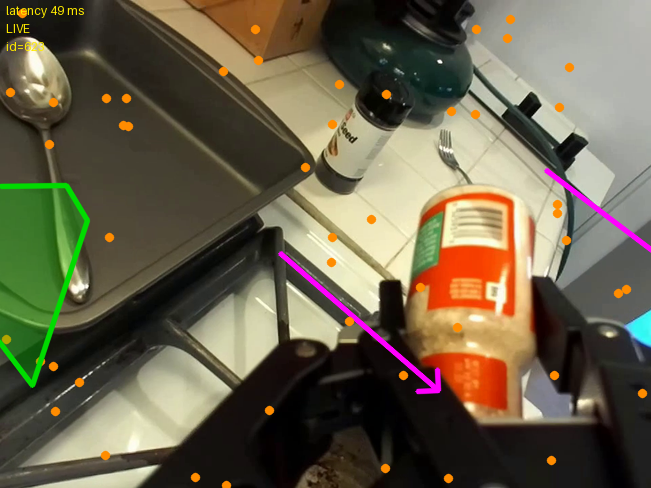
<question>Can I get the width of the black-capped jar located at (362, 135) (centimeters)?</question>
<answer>4.1</answer>
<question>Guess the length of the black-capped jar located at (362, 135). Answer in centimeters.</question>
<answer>11.6</answer>
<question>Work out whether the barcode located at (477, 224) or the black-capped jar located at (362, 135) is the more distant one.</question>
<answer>black-capped jar</answer>
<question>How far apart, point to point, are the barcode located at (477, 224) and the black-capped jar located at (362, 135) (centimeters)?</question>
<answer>28.1</answer>
